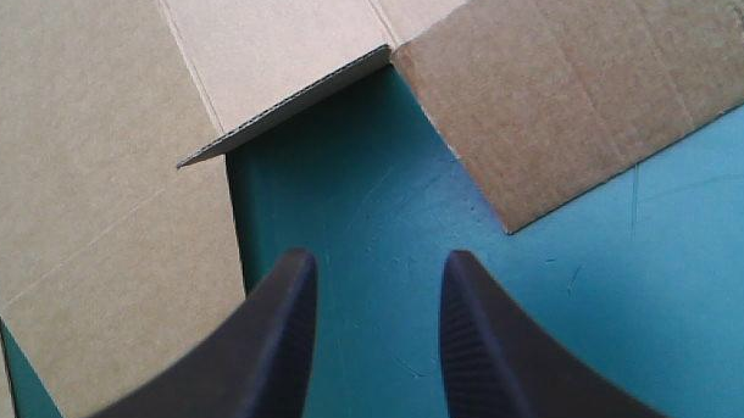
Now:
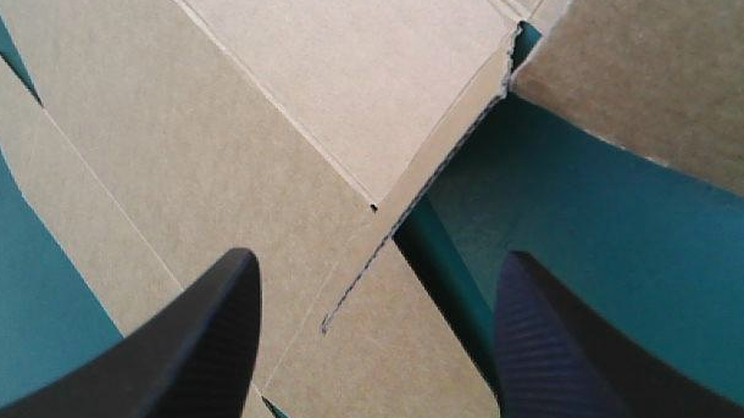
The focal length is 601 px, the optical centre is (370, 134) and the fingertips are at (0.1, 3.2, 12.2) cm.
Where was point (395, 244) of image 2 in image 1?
[226, 174]
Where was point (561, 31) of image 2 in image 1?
[437, 28]
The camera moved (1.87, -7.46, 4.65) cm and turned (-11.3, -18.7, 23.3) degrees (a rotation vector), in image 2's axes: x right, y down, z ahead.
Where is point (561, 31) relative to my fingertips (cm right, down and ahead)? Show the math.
Match in image 1: (437, 28)
Lens distortion: small
With the camera's turn undone = (437, 28) rotated by (11.3, 18.7, -23.3) degrees = (573, -177)
Parallax in y = -177 − 31 = -208 px
Pixels from centre = -177 − 134 = -311 px
Depth = (focal length × move down − pixels from centre × move ahead) / parallax = (601 × (-7.46) − (-311) × 4.65) / (-208) = (-4483.46 − (-1446.15)) / (-208) = -3037.31 / (-208) = 14.6 cm
Right of the camera = (x − centre x) × depth / focal length = (561 − 370) × 14.6 / 601 = 4.6 cm
Down from the camera = (y − centre y) × depth / focal length = (31 − 134) × 14.6 / 601 = -2.5 cm
From the fingertips = (right, down, depth) − fingertips = (4.6, -2.5, 14.6) − (0.1, 3.2, 12.2) = (4.5, -5.7, 2.4) cm
Between the fingers? no
